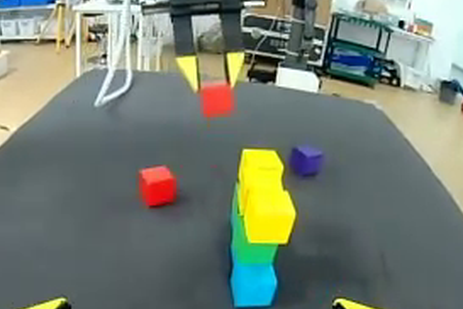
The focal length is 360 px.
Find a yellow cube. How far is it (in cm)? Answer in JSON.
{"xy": [268, 216], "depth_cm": 25.3}
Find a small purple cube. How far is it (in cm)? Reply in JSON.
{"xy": [307, 158], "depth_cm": 45.9}
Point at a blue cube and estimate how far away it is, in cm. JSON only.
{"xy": [255, 284], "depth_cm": 27.3}
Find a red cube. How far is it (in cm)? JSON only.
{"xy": [156, 182], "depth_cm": 37.4}
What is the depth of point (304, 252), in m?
0.347
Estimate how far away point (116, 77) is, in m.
0.719
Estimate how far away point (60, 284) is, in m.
0.276
